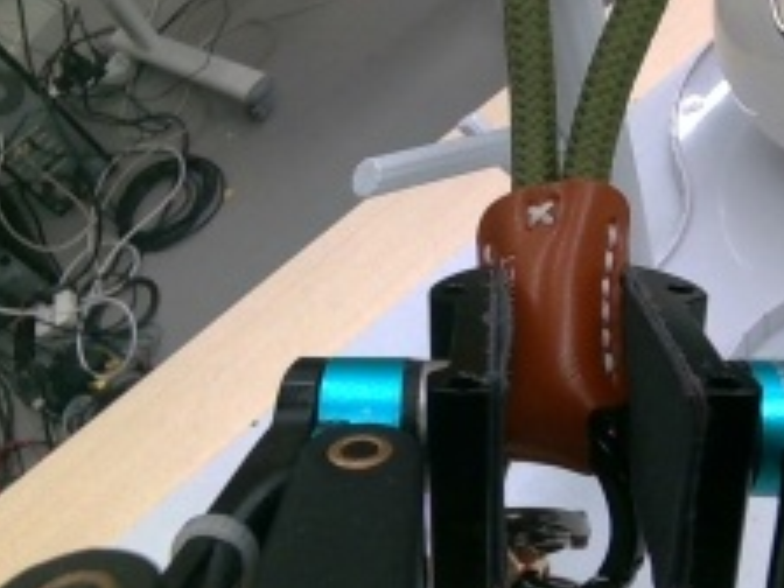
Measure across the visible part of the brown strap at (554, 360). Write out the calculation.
Real size ≈ 3.4 cm
Endpoints: (554, 183), (554, 463)
Size in pixels = 463 - 183 = 280 px
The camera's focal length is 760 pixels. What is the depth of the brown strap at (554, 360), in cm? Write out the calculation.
Distance from the camera = focal length * real size / size in pixels = 760 * 3.4 / 280 = 9.2 cm
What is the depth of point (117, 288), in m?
1.336
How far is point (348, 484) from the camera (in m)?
0.066
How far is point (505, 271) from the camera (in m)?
0.094
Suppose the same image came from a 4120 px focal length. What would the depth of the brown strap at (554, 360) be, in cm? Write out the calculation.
Distance from the camera = focal length * real size / size in pixels = 4120 * 3.4 / 280 = 50.0 cm
